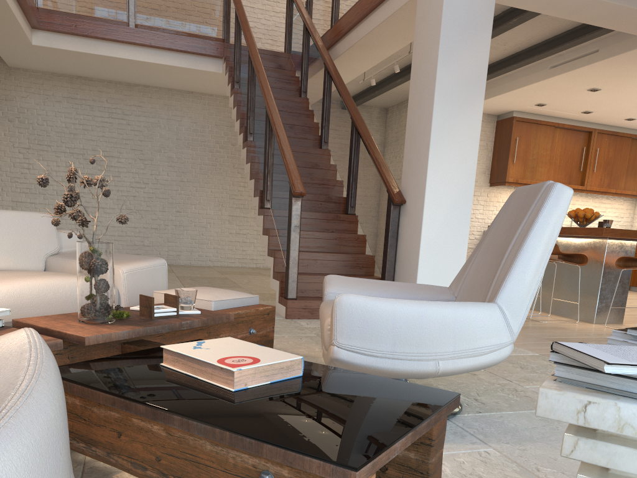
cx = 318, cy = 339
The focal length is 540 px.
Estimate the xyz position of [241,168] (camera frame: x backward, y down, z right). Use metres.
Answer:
(-9.49, -2.99, -1.34)

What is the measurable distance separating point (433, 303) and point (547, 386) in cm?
101

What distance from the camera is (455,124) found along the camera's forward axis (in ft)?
14.1

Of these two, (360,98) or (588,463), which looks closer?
(588,463)

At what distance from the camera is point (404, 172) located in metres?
4.67

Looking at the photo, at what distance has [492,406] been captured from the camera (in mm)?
2502

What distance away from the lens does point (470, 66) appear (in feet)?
13.9

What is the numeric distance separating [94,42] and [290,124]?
9.78 feet

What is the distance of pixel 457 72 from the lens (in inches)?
166

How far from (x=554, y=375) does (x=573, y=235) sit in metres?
4.95

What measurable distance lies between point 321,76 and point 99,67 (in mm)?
3577

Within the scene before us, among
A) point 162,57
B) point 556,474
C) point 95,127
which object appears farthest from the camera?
point 95,127

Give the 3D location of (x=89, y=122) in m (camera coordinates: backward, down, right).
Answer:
(-8.61, -3.45, -3.63)

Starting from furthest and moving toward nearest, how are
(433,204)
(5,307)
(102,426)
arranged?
(433,204)
(5,307)
(102,426)

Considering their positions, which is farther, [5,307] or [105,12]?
[105,12]

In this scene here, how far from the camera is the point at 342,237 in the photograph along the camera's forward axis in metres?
5.34

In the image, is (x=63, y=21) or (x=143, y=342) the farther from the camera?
(x=63, y=21)

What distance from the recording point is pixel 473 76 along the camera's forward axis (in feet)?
14.0

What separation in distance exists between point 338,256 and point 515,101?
499 cm

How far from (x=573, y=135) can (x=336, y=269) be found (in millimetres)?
6480

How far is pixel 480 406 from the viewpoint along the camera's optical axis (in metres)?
2.49

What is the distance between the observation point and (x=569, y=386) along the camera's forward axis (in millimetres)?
979

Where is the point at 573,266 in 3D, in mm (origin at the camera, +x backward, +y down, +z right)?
(-5611, -760, 2636)
